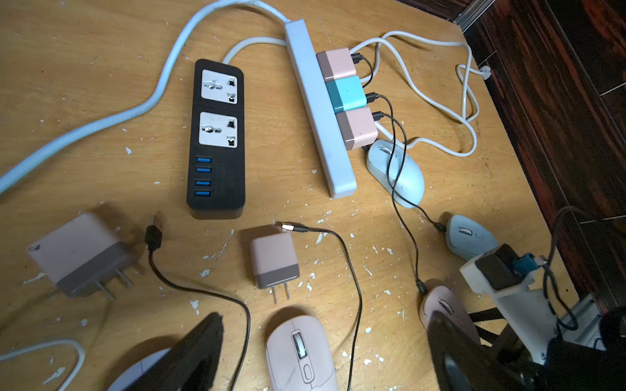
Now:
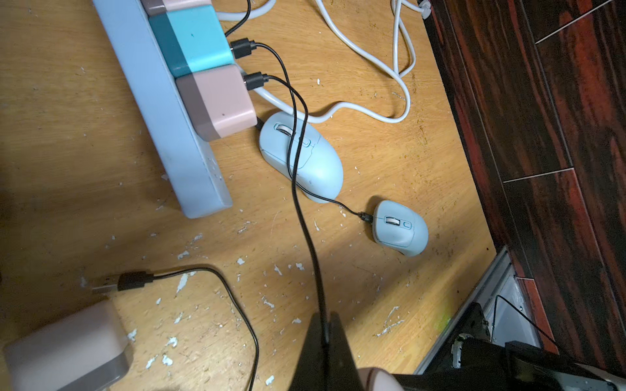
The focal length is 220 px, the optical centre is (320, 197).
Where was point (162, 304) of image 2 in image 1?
[308, 249]
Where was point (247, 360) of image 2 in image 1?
[354, 308]
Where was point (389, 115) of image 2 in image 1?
[458, 151]
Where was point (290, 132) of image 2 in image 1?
[389, 151]
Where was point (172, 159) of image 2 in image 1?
[332, 156]
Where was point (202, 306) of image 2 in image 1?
[329, 258]
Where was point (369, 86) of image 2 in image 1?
[440, 127]
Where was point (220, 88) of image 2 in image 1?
[360, 119]
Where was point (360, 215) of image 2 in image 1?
[435, 224]
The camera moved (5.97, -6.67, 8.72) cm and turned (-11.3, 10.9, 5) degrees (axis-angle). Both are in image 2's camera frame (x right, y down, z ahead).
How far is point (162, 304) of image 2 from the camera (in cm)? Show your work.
Match in image 1: (308, 249)
Lens distortion: small, but non-square pixels can throw off triangulation
Depth ≈ 16.5 cm
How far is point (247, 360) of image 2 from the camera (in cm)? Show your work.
Match in image 1: (354, 308)
Lens distortion: small, but non-square pixels can throw off triangulation
Depth ≈ 19.1 cm
